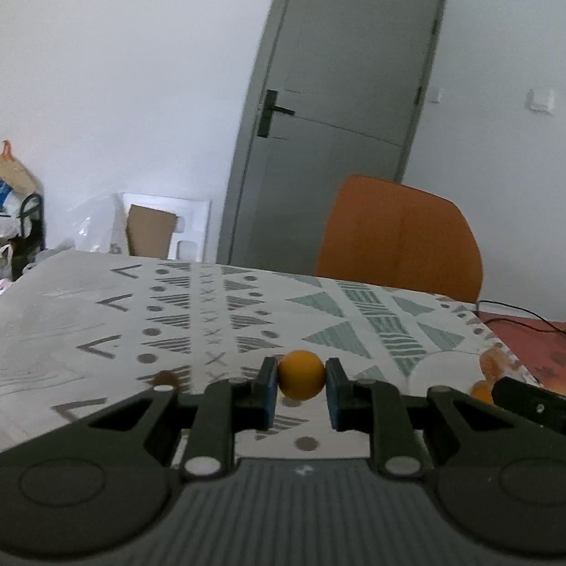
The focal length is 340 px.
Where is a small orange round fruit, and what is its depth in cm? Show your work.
Position in the image: (300, 369)
Opposite edges: (301, 350), (301, 400)
Size in pixels = 400 − 350 = 50 px
Real size ≈ 2.1 cm
Depth = focal length × real size ÷ size in pixels = 340 × 2.1 ÷ 50 = 14.3 cm
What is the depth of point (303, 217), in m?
1.76
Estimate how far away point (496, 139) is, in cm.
109.9
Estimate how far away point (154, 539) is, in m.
0.04
